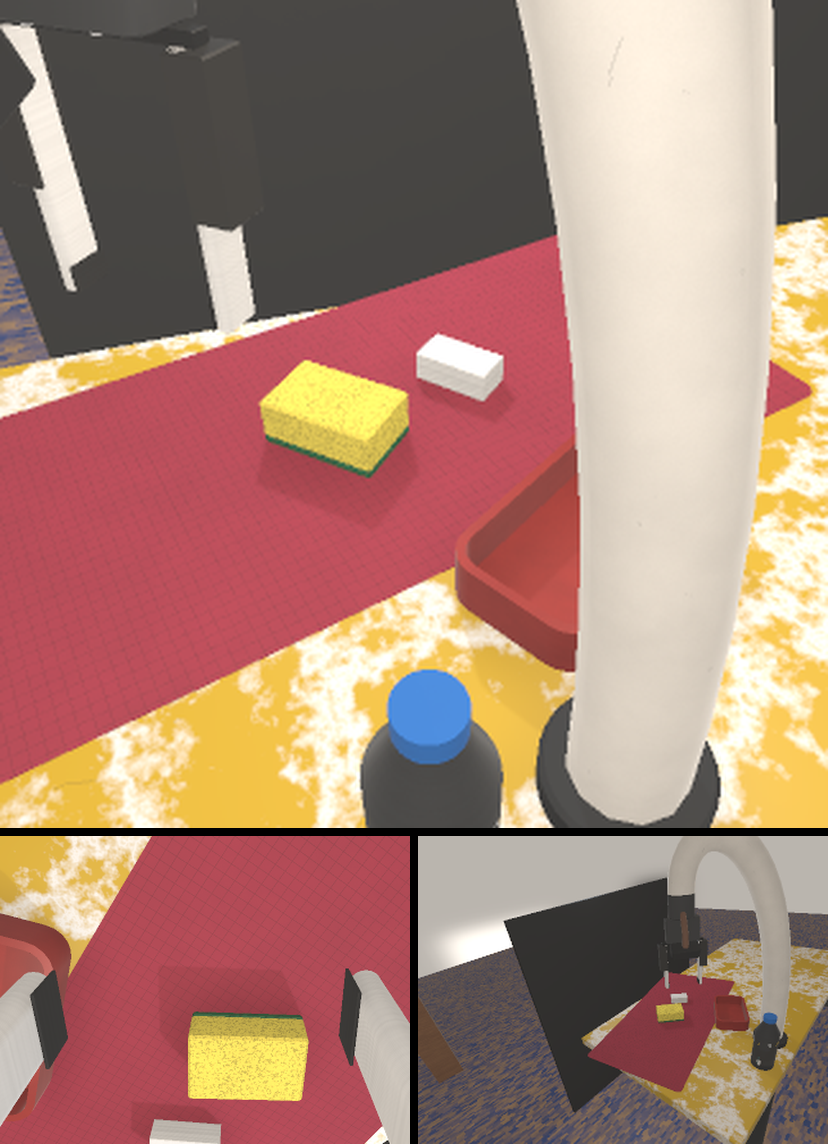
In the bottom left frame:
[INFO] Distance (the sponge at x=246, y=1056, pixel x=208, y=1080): 0.04 metres
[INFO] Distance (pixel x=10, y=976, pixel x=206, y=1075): 0.17 metres
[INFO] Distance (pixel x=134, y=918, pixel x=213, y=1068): 0.13 metres
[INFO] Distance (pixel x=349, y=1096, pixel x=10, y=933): 0.32 metres
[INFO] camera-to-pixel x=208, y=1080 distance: 0.36 metres
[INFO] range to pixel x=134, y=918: 0.35 metres
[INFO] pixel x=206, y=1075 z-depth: 0.36 metres
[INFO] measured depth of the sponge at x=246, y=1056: 0.35 metres
